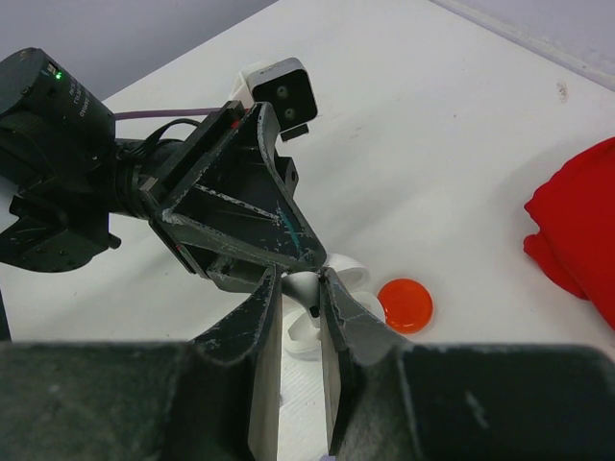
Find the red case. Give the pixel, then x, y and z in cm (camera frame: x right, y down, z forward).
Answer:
[404,304], at (8.4, 6.4, 32.5)

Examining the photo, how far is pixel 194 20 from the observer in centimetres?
62.7

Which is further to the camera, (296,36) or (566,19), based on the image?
(296,36)

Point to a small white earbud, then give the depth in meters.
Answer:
(307,288), 0.144 meters

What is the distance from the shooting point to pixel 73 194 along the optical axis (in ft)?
0.79

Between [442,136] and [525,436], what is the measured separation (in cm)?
44.3

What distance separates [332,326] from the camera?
8.8 cm

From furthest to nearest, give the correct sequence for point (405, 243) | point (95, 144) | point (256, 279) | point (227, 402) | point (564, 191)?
point (405, 243) → point (564, 191) → point (95, 144) → point (256, 279) → point (227, 402)

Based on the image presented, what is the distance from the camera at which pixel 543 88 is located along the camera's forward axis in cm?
44.0

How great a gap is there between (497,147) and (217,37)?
1.534ft

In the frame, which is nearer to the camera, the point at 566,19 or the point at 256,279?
the point at 256,279

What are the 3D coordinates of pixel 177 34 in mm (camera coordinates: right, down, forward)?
(-219, -332, 625)

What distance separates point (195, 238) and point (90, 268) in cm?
31.4

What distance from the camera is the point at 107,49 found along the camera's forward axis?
584mm

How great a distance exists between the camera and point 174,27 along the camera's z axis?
616mm

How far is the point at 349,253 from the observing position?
1.244 feet

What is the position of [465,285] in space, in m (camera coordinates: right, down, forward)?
(0.145, 0.050, 0.343)

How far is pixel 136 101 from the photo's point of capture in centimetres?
56.4

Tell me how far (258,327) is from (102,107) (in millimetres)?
209
